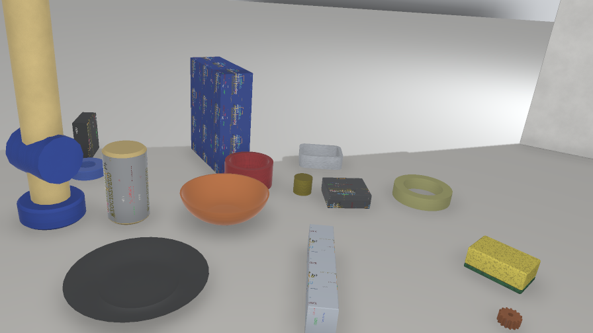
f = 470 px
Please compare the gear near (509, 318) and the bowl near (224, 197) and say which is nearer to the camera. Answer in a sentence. The gear is nearer the lens.
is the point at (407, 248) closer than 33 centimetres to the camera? No.
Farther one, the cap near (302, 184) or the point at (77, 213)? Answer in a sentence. The cap near (302, 184), it's more distant.
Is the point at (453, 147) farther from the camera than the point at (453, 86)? No.
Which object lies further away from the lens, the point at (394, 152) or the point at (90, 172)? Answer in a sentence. The point at (394, 152) is the more distant one.
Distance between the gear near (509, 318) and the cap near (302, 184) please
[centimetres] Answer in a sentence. That's roughly 41.7 centimetres.
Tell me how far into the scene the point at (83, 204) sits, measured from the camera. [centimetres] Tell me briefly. About 75.1 centimetres from the camera.
